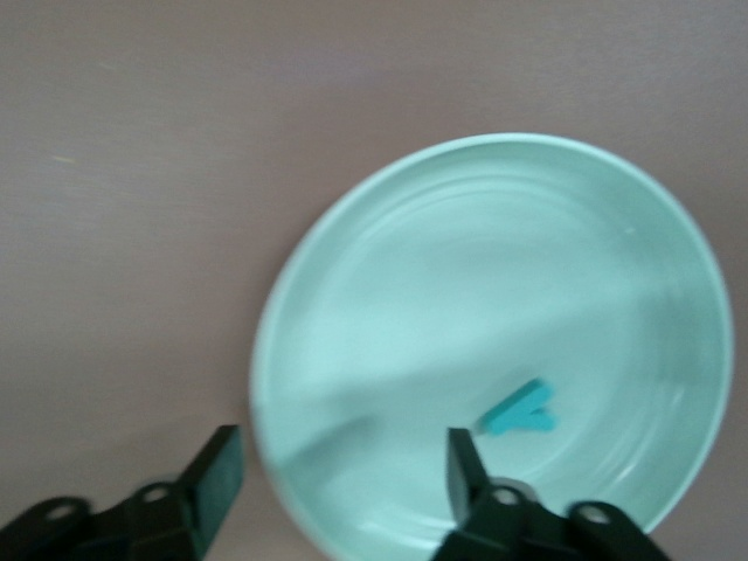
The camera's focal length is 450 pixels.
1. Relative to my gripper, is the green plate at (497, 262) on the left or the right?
right
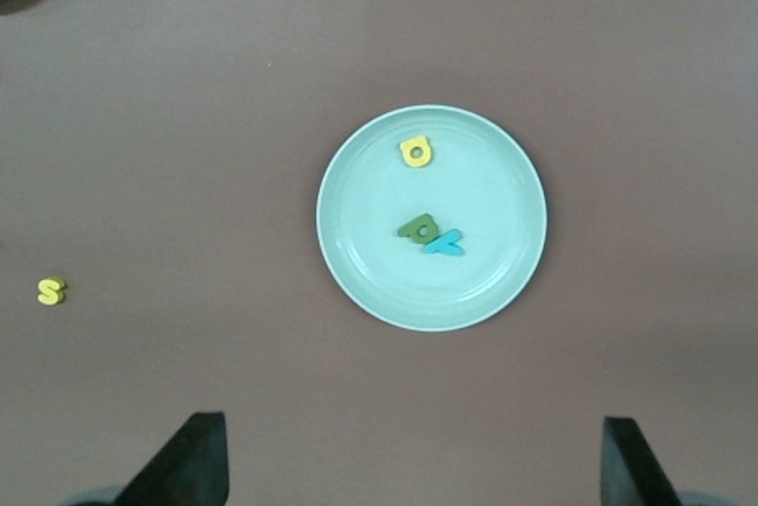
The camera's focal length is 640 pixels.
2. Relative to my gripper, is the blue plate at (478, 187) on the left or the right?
right
